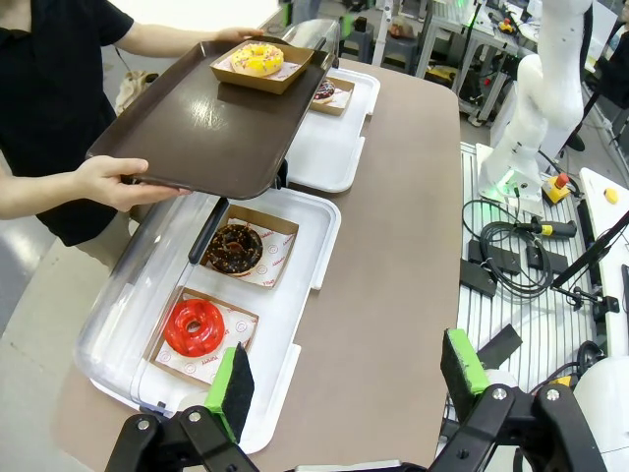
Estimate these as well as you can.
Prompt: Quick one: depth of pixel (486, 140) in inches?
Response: approximately 94.3 inches

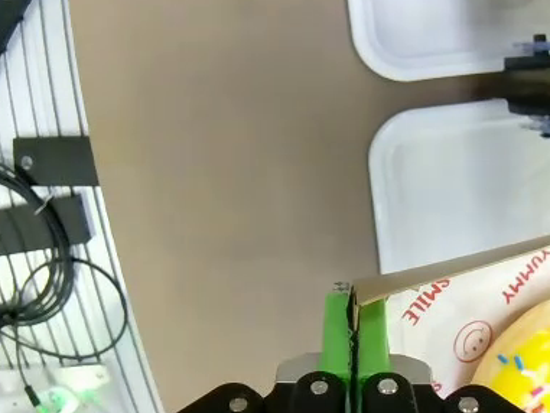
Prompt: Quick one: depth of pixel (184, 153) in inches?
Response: approximately 17.9 inches

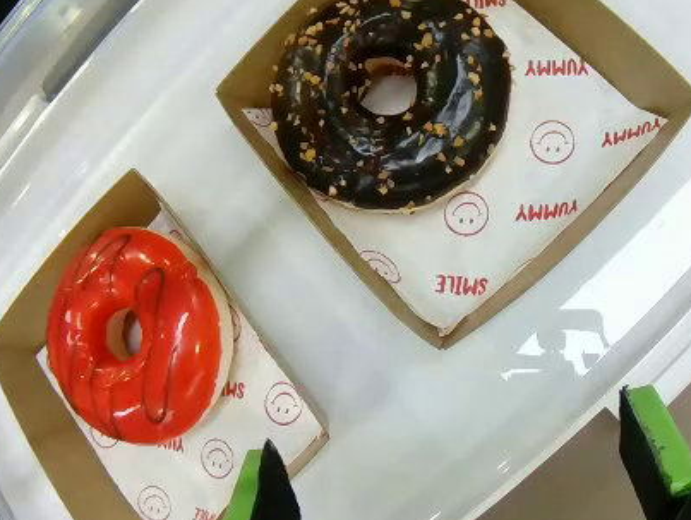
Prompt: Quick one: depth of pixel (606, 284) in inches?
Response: approximately 8.6 inches

